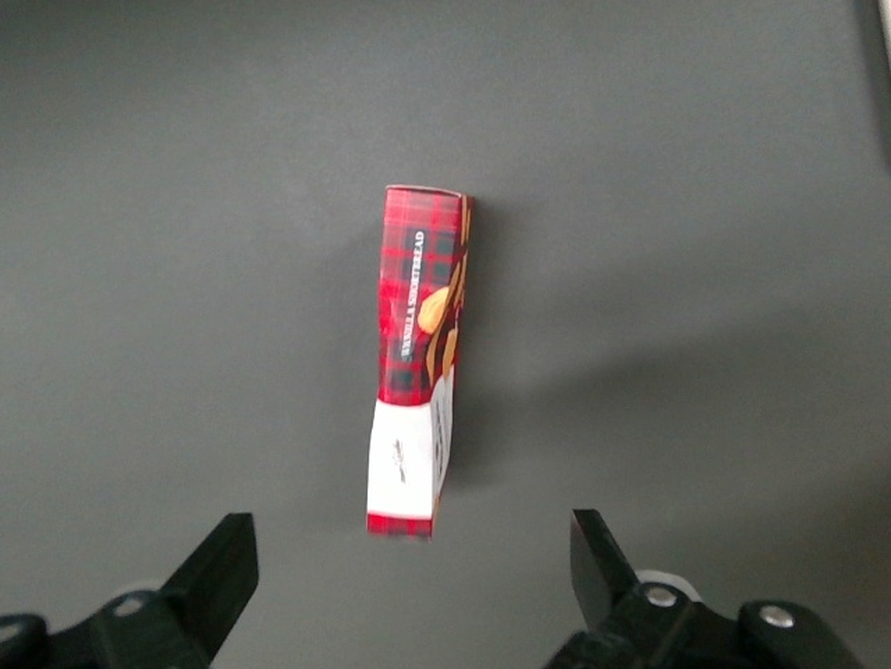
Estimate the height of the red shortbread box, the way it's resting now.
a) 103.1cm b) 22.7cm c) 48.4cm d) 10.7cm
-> d) 10.7cm
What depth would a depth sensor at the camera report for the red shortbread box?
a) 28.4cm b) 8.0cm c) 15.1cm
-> a) 28.4cm
